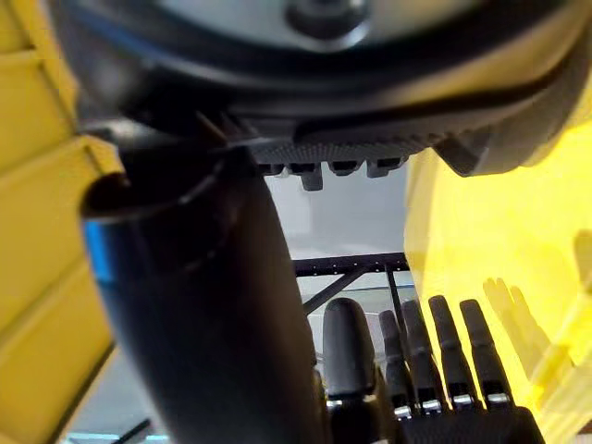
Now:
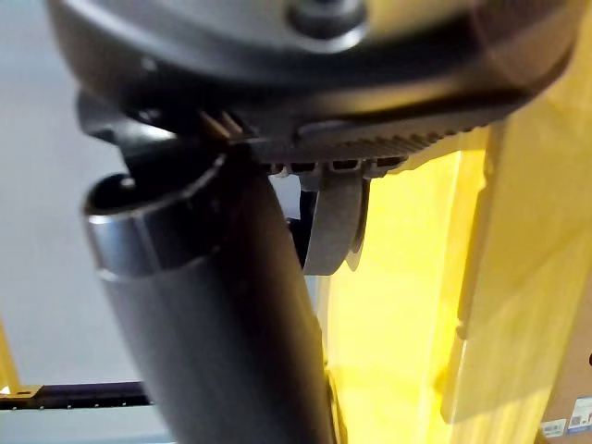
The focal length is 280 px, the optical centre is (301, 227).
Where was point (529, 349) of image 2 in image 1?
out of view
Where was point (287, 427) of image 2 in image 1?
on the gripper
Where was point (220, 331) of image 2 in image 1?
on the gripper
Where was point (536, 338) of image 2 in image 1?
out of view
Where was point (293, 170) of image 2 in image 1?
on the gripper
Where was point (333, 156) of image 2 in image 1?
on the gripper
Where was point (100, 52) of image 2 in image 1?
on the gripper
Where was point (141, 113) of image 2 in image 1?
on the gripper
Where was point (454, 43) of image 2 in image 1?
on the gripper
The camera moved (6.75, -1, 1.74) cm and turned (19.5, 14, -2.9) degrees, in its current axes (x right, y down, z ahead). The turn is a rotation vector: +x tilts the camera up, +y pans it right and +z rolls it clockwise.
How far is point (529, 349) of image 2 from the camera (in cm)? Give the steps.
Same point in image 1: out of view, so can't triangulate
Estimated depth ≈ 10.2 cm
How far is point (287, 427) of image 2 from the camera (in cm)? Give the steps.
Same point in image 1: it moves with the camera, so can't triangulate
Estimated depth ≈ 6.5 cm
